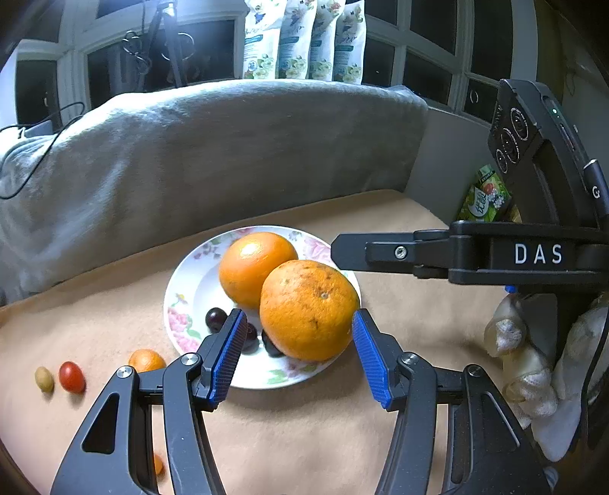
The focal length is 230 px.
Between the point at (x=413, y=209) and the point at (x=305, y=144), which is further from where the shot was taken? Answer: Given the point at (x=305, y=144) and the point at (x=413, y=209), the farther one from the lens is the point at (x=413, y=209).
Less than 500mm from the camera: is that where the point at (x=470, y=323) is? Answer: Yes.
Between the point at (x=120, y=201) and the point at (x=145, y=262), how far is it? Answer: Going straight from the point at (x=145, y=262) to the point at (x=120, y=201) covers 84mm.
